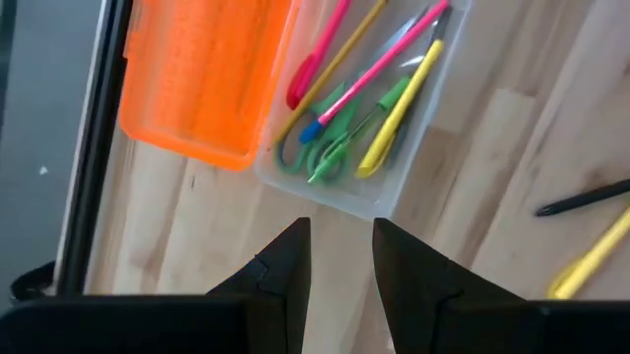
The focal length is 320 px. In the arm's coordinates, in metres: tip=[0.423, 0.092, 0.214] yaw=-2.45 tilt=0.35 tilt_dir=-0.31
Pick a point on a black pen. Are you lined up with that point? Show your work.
Black pen: pixel (611, 191)
Spot straight below the gripper: (370, 188)
Gap right in the picture: about 0.205 m
Gap up in the picture: about -0.001 m
Picture right, in the arm's axes = (cos(yaw), sin(yaw)) = (cos(-2.45), sin(-2.45)) = (-0.770, -0.638)
Picture up, in the arm's axes = (-sin(yaw), cos(yaw)) = (0.638, -0.770)
Move = gap right * picture right + gap up * picture up = 0.205 * (-0.770, -0.638) + (-0.001) * (0.638, -0.770) = (-0.158, -0.130) m
Goal = tip + move = (0.423, 0.092) + (-0.158, -0.130) = (0.265, -0.038) m
Length of the move = sqrt((-0.158)^2 + (-0.130)^2) = 0.205 m
Lined up (within 0.02 m)? 0.205 >= 0.02, so no
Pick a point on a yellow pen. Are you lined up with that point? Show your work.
Yellow pen: pixel (372, 160)
Spot straight below the gripper: (370, 188)
Gap right in the picture: about 0.002 m
Gap up in the picture: about 0.027 m
Picture right, in the arm's axes = (cos(yaw), sin(yaw)) = (cos(-2.45), sin(-2.45)) = (-0.770, -0.638)
Picture up, in the arm's axes = (-sin(yaw), cos(yaw)) = (0.638, -0.770)
Move = gap right * picture right + gap up * picture up = 0.002 * (-0.770, -0.638) + 0.027 * (0.638, -0.770) = (0.016, -0.022) m
Goal = tip + move = (0.423, 0.092) + (0.016, -0.022) = (0.439, 0.070) m
Length of the move = sqrt(0.016^2 + (-0.022)^2) = 0.027 m
Lined up (within 0.02 m)? 0.027 >= 0.02, so no
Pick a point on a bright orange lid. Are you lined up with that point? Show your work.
Bright orange lid: pixel (207, 49)
Spot straight below the gripper: (370, 188)
Gap right in the picture: about -0.156 m
Gap up in the picture: about 0.137 m
Picture right, in the arm's axes = (cos(yaw), sin(yaw)) = (cos(-2.45), sin(-2.45)) = (-0.770, -0.638)
Picture up, in the arm's axes = (-sin(yaw), cos(yaw)) = (0.638, -0.770)
Move = gap right * picture right + gap up * picture up = -0.156 * (-0.770, -0.638) + 0.137 * (0.638, -0.770) = (0.208, -0.006) m
Goal = tip + move = (0.423, 0.092) + (0.208, -0.006) = (0.631, 0.086) m
Length of the move = sqrt(0.208^2 + (-0.006)^2) = 0.208 m
Lined up (within 0.02 m)? 0.208 >= 0.02, so no
